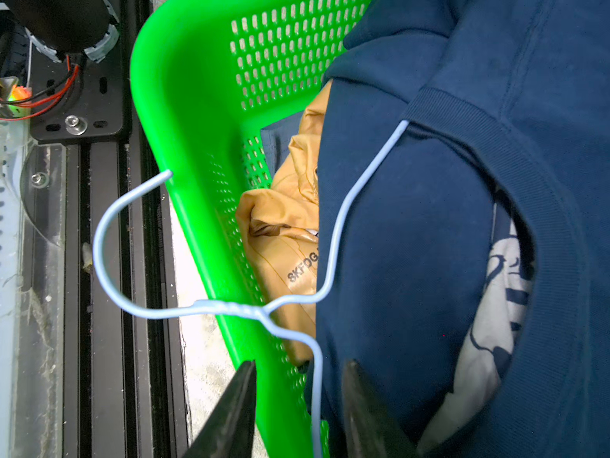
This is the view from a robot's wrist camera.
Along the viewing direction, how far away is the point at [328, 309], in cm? Depth: 14.4cm.
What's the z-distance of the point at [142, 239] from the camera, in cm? I'd say 21.2cm.
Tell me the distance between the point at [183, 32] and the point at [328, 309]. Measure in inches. The distance is about 6.7in.
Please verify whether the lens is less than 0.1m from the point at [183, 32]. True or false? False.
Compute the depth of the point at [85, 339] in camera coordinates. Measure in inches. It's roughly 7.6in from the lens.
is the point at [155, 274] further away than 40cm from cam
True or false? False.
